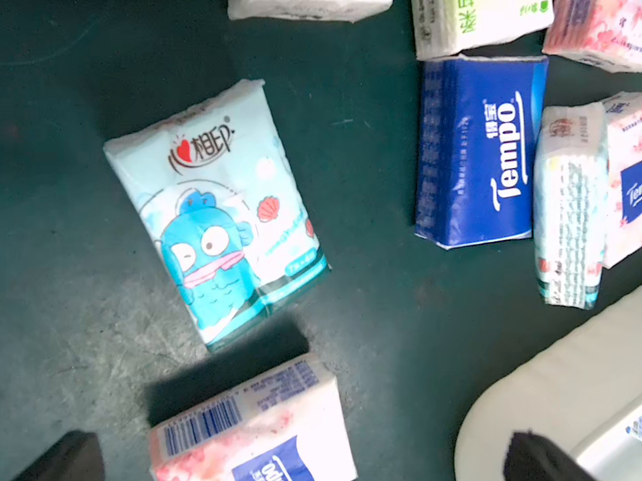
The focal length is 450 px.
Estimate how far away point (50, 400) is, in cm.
16.1
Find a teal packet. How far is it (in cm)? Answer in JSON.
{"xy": [203, 169], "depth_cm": 13.6}
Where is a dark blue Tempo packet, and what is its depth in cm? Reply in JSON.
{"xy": [483, 94], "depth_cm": 17.5}
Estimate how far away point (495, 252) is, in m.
0.234
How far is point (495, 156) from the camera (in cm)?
18.3
